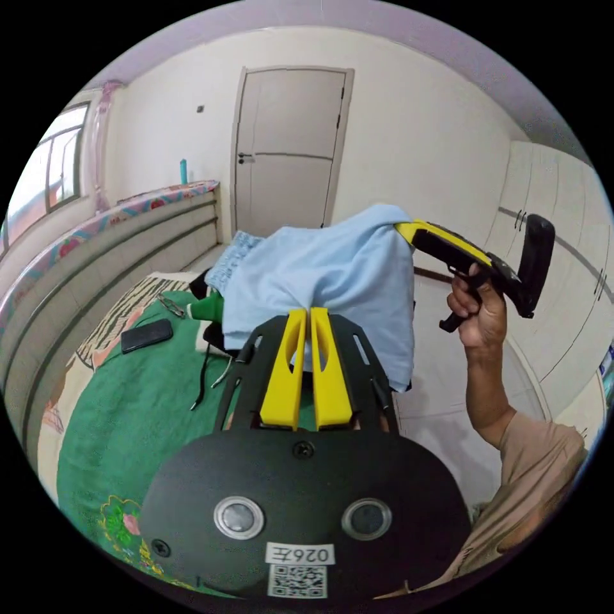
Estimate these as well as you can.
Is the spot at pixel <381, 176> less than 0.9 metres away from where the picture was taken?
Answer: nope
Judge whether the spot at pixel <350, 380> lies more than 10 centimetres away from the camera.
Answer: nope
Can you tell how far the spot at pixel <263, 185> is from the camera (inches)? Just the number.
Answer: 73.6
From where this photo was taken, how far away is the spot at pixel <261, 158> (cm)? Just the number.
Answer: 164.4
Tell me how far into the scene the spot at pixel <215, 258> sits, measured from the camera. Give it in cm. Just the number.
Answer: 197.5
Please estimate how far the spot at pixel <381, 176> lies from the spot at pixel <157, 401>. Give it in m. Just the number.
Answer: 2.461
